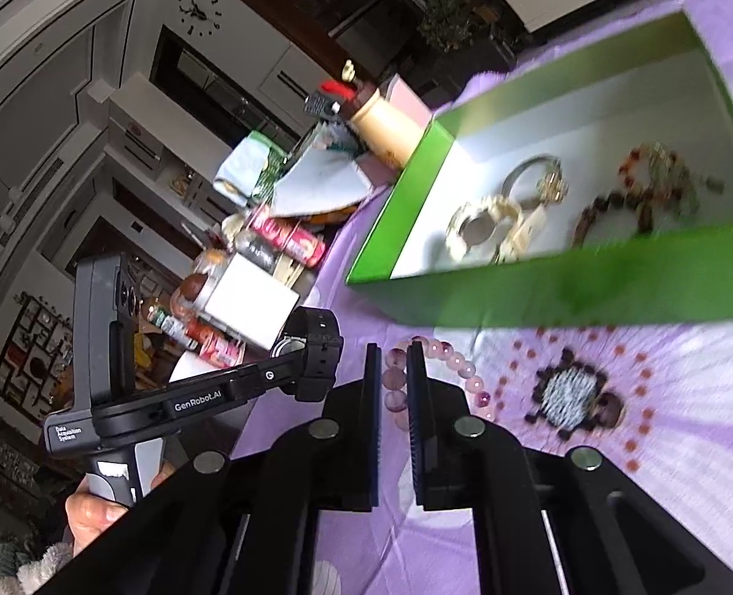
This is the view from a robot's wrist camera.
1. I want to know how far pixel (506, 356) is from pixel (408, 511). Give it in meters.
Roughly 0.121 m.
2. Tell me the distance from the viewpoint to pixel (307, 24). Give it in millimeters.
About 2244 mm.
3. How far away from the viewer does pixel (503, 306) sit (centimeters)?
21.0 cm.
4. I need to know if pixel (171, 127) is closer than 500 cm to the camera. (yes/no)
Yes
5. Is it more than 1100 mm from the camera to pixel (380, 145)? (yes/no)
No
